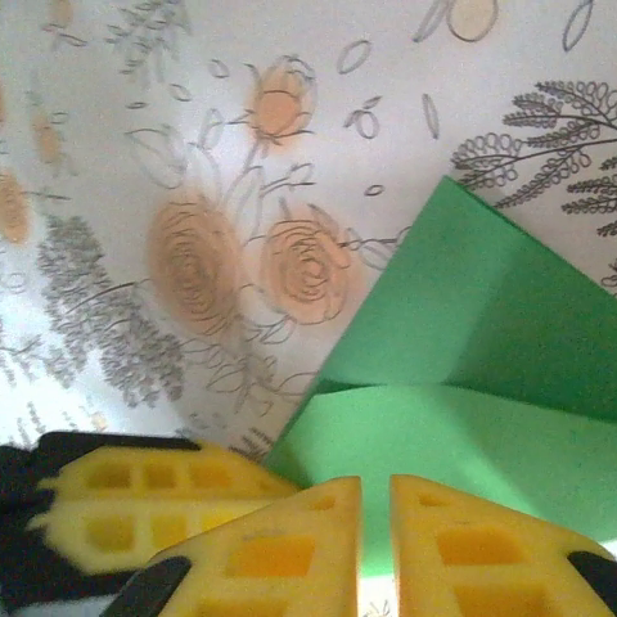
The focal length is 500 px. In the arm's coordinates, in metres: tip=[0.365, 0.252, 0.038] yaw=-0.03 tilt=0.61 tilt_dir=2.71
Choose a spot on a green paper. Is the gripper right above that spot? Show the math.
Green paper: pixel (607, 481)
Where the gripper would land: (431, 447)
Gap right in the picture ≈ 0.037 m
Gap up in the picture ≈ 0.003 m
Picture right, in the arm's axes = (cos(yaw), sin(yaw)) = (cos(-0.03), sin(-0.03)) = (1.000, -0.030)
Picture up, in the arm's axes = (-sin(yaw), cos(yaw)) = (0.030, 1.000)
Move = gap right * picture right + gap up * picture up = 0.037 * (1.000, -0.030) + 0.003 * (0.030, 1.000) = (0.037, 0.002) m
Target = tip + move = (0.365, 0.252) + (0.037, 0.002) = (0.402, 0.254) m
Length of the move = sqrt(0.037^2 + 0.002^2) = 0.037 m
Lined up (within 0.02 m)? 0.037 >= 0.02, so no
